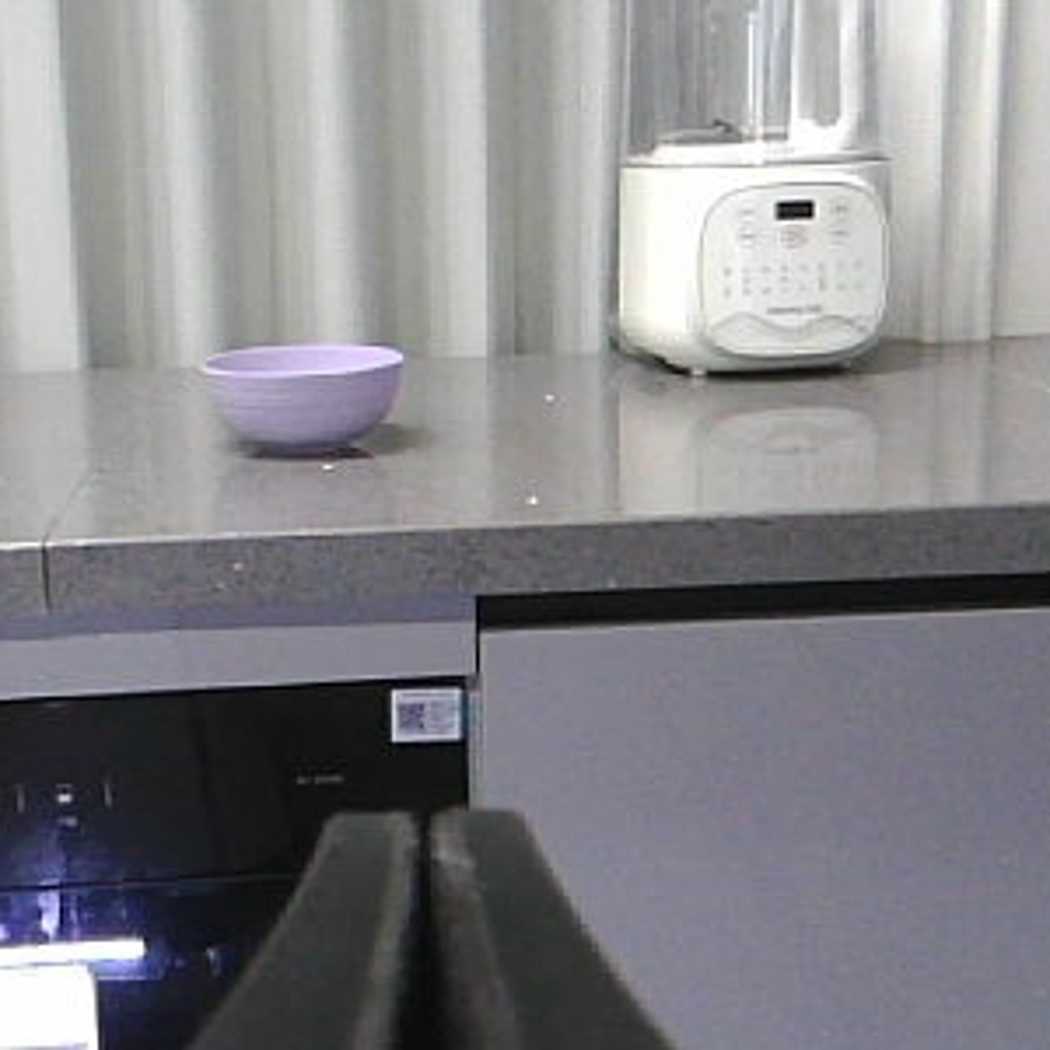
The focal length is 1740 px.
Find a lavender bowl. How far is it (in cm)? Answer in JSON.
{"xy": [295, 400], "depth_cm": 106.7}
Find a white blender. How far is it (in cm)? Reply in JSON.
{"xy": [754, 190], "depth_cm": 130.7}
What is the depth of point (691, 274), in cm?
132.8
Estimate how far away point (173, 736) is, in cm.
94.0
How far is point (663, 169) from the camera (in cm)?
134.9
